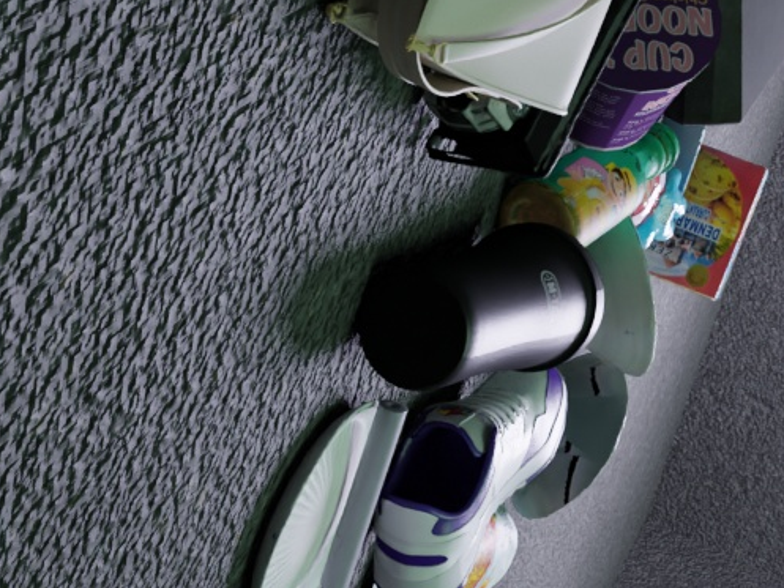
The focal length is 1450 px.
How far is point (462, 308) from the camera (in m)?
0.886
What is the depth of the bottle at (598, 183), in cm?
114.4
